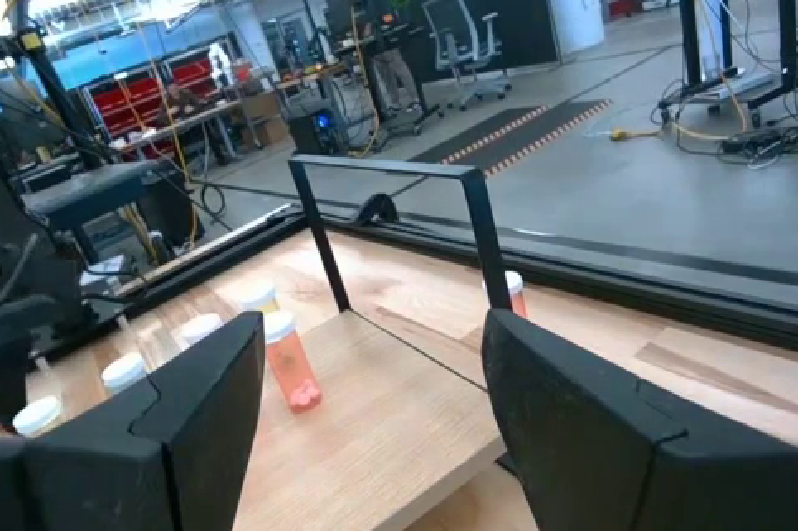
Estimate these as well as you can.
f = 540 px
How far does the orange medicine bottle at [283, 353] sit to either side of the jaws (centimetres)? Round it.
4 cm left
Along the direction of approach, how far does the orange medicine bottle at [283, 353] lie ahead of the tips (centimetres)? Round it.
20 cm
